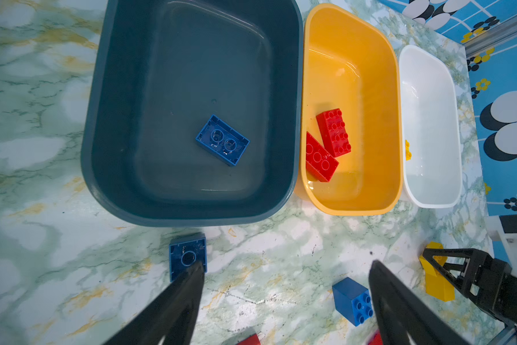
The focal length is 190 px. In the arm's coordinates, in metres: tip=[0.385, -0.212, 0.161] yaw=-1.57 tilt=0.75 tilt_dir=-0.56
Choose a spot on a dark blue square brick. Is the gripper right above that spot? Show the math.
Dark blue square brick: pixel (188, 248)
Spot straight below the gripper: (226, 226)
Error right in the picture ≈ -0.039 m
Error up in the picture ≈ -0.015 m
Picture right, in the arm's axes = (cos(yaw), sin(yaw)) = (cos(-1.57), sin(-1.57)) = (0.001, -1.000)
Picture up, in the arm's axes = (-sin(yaw), cos(yaw)) = (1.000, 0.001)
Move = error right × picture right + error up × picture up = -0.039 × (0.001, -1.000) + (-0.015) × (1.000, 0.001) = (-0.015, 0.039) m
Target = tip + move = (0.385, -0.212) + (-0.015, 0.039) = (0.370, -0.173) m
Distance to move = √((-0.015)² + 0.039²) = 0.042 m
Lined up (within 0.02 m)? 0.042 ≥ 0.02, so no
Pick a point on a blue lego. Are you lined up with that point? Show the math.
Blue lego: pixel (219, 137)
Spot straight below the gripper: (226, 226)
Error right in the picture ≈ -0.016 m
Error up in the picture ≈ 0.092 m
Picture right, in the arm's axes = (cos(yaw), sin(yaw)) = (cos(-1.57), sin(-1.57)) = (0.001, -1.000)
Picture up, in the arm's axes = (-sin(yaw), cos(yaw)) = (1.000, 0.001)
Move = error right × picture right + error up × picture up = -0.016 × (0.001, -1.000) + 0.092 × (1.000, 0.001) = (0.092, 0.016) m
Target = tip + move = (0.385, -0.212) + (0.092, 0.016) = (0.477, -0.196) m
Distance to move = √(0.092² + 0.016²) = 0.093 m
Lined up (within 0.02 m)? 0.093 ≥ 0.02, so no
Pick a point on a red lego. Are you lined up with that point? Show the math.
Red lego: pixel (329, 119)
Spot straight below the gripper: (226, 226)
Error right in the picture ≈ 0.129 m
Error up in the picture ≈ 0.131 m
Picture right, in the arm's axes = (cos(yaw), sin(yaw)) = (cos(-1.57), sin(-1.57)) = (0.001, -1.000)
Picture up, in the arm's axes = (-sin(yaw), cos(yaw)) = (1.000, 0.001)
Move = error right × picture right + error up × picture up = 0.129 × (0.001, -1.000) + 0.131 × (1.000, 0.001) = (0.131, -0.129) m
Target = tip + move = (0.385, -0.212) + (0.131, -0.129) = (0.516, -0.341) m
Distance to move = √(0.131² + (-0.129)²) = 0.184 m
Lined up (within 0.02 m)? 0.184 ≥ 0.02, so no
